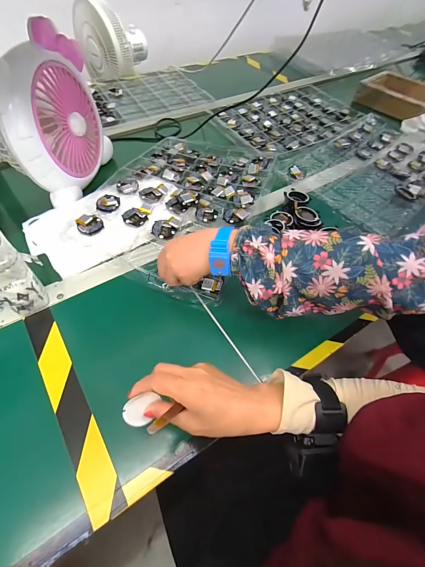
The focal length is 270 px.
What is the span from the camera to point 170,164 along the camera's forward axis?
63.2cm

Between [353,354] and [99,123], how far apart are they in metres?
1.354

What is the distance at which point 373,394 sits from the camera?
0.959 feet

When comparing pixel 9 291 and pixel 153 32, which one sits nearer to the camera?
pixel 9 291

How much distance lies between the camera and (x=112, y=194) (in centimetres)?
53.5

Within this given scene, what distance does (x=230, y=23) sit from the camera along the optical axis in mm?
1261

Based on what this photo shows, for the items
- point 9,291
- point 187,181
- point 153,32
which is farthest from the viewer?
point 153,32

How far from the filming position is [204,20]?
1.347 metres

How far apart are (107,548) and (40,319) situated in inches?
32.03

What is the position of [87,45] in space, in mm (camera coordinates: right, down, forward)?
(-465, -887, 1025)

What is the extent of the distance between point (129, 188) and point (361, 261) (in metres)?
0.442

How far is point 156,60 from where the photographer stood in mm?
1581

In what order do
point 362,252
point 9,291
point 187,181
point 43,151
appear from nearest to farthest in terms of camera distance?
1. point 362,252
2. point 9,291
3. point 43,151
4. point 187,181

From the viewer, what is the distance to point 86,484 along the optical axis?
1.022 ft

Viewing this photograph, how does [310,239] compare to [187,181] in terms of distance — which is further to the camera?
[187,181]

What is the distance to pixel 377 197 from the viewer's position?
623 millimetres

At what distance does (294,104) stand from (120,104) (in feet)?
1.779

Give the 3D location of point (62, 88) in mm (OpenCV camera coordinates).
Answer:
(-272, -355, 498)

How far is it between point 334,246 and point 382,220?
1.241ft

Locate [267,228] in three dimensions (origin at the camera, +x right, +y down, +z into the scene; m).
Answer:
(0.070, -0.070, 0.350)

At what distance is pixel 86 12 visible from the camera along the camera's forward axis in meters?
0.942

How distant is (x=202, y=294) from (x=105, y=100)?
0.738 metres

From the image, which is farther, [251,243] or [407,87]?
[407,87]
